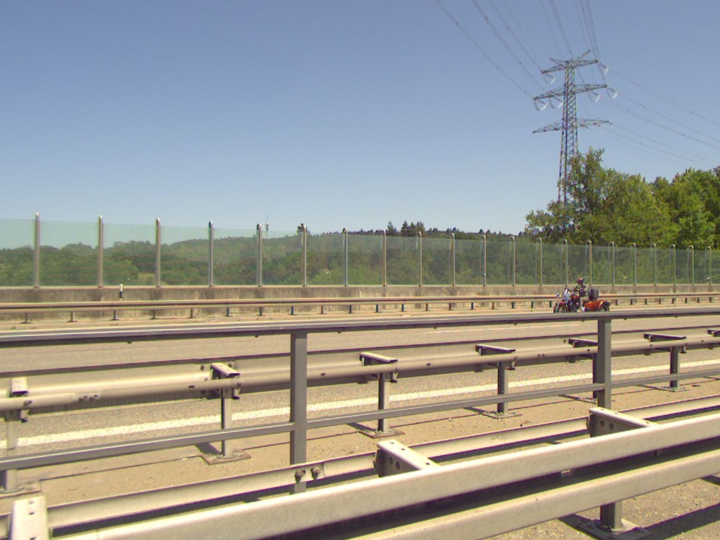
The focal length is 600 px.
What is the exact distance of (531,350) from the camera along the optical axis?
5.74 meters

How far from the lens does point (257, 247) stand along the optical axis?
24607 mm

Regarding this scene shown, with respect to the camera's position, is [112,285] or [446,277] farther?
[446,277]

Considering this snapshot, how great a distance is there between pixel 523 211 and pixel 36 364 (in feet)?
212

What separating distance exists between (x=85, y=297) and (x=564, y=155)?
61158mm

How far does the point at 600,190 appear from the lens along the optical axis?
229 feet

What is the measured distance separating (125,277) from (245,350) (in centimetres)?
1235

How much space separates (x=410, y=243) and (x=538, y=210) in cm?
4375

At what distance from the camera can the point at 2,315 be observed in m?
20.3

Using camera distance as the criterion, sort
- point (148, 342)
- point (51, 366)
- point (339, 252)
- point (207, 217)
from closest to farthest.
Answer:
point (51, 366) < point (148, 342) < point (207, 217) < point (339, 252)

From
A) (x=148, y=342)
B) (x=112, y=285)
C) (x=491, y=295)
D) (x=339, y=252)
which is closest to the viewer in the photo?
(x=148, y=342)

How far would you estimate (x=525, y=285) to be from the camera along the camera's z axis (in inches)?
1252

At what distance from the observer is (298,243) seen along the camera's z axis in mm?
25753

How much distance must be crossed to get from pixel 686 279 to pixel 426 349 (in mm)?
39543

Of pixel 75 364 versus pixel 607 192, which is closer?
pixel 75 364

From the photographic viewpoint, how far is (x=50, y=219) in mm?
21054

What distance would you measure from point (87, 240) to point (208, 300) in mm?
4698

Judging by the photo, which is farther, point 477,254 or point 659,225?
point 659,225

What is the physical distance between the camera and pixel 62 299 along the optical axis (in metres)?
20.0

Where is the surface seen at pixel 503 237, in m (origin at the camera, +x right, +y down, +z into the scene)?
(7.71, -1.66, 31.65)

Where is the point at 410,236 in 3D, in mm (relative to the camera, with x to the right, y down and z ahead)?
(2441, -1553, 28640)

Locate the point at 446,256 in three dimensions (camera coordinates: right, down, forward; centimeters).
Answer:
(435, -64, 2977)

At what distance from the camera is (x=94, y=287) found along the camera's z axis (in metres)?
21.6
